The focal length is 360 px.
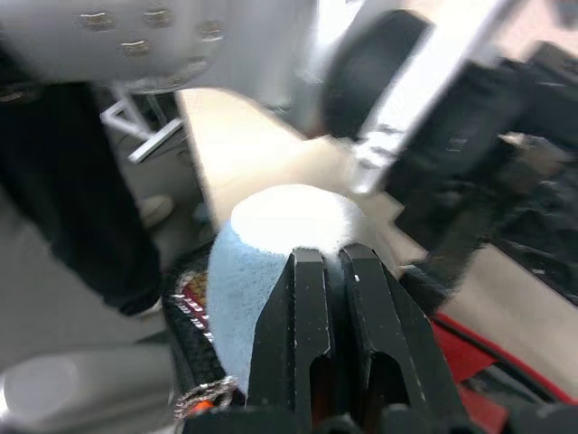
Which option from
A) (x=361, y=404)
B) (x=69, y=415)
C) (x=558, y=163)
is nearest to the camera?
(x=361, y=404)

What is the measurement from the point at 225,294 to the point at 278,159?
0.584 ft

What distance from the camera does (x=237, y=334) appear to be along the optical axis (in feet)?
0.352

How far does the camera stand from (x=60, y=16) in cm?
9.5

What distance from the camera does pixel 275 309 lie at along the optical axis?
7.0cm

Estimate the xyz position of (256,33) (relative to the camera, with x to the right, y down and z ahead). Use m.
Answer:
(-0.009, -0.056, 0.108)

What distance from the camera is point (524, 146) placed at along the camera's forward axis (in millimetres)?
98

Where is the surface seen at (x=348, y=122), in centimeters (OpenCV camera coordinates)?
(2.0, -3.0, 11.5)

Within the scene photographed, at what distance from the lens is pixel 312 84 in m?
0.114

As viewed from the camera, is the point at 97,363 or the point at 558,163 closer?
the point at 558,163

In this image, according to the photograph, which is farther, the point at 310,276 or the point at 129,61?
the point at 129,61

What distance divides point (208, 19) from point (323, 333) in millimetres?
90

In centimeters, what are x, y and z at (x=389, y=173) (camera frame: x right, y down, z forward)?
(3.3, -1.3, 11.3)

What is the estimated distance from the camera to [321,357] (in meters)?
0.059

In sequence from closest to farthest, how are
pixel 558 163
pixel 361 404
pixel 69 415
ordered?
pixel 361 404 → pixel 558 163 → pixel 69 415

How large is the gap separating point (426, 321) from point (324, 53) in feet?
0.267

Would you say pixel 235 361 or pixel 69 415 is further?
pixel 69 415

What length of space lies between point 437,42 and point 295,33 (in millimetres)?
42

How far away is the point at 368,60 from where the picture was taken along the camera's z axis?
0.106 meters

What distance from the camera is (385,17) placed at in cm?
10.6

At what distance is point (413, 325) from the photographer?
0.066 meters

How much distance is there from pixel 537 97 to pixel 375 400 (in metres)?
0.088

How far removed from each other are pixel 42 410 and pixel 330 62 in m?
0.382
